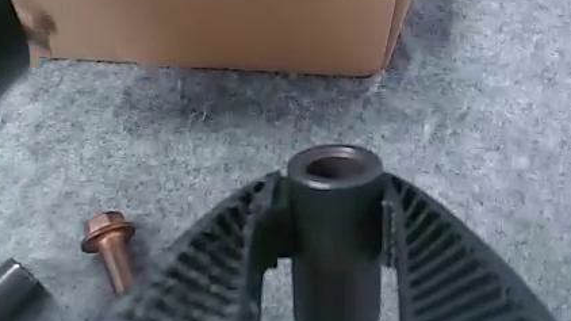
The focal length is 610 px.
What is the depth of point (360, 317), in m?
0.13
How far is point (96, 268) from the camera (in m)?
0.24
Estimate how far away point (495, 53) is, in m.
0.30
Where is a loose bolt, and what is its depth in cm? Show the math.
Location: (111, 247)
Edge pixels: (84, 250), (128, 253)
Apparent span = sqrt((128 - 84)^2 + (253 - 250)^2) = 44 px
Real span: about 1.7 cm
Depth = focal length * real span / apparent span = 610 * 1.7 / 44 = 23.6 cm
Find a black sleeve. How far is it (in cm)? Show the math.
Location: (336, 241)
Edge pixels: (292, 238), (381, 246)
Apparent span = sqrt((381 - 292)^2 + (246 - 238)^2) = 89 px
Real span: about 1.8 cm
Depth = focal length * real span / apparent span = 610 * 1.8 / 89 = 12.3 cm
